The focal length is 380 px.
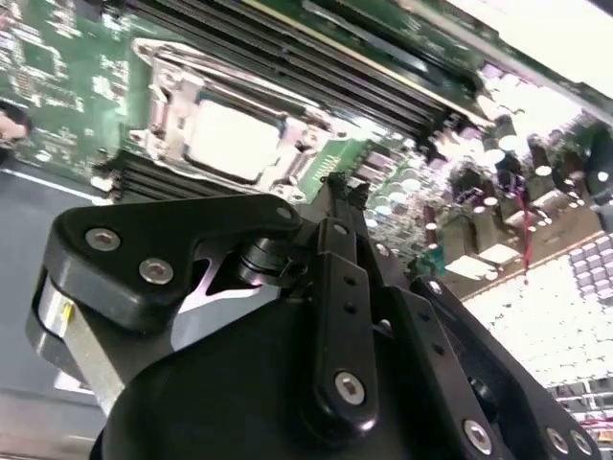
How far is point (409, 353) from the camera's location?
0.263 ft

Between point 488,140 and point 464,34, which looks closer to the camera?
point 464,34

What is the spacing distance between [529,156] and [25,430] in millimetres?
272

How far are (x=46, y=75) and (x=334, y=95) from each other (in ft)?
0.45

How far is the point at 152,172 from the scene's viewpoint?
0.732 ft

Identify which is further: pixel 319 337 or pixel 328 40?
pixel 328 40

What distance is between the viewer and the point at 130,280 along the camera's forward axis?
0.225 ft

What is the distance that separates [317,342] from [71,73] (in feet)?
0.59

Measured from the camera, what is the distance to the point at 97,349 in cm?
6.7

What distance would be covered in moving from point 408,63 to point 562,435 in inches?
4.50

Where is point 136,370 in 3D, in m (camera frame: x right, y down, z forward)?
(-0.029, 0.025, 0.066)

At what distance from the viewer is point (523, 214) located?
7.69 inches

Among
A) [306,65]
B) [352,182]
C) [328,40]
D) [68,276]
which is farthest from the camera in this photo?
[352,182]

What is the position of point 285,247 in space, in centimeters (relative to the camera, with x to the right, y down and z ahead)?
(-0.5, 0.6, 11.0)

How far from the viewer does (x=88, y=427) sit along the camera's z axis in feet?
0.61

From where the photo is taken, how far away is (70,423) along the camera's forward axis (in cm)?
18.4

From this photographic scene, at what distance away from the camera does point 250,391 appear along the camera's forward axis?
0.204ft

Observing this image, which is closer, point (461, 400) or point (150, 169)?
point (461, 400)

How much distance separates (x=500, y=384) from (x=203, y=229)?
0.08 metres

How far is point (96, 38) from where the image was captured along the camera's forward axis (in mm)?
158

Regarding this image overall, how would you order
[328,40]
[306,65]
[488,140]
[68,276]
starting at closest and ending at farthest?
[68,276] → [328,40] → [306,65] → [488,140]

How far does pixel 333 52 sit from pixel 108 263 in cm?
11.8

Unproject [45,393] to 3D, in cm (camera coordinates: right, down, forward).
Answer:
(-12.9, 8.2, 18.6)
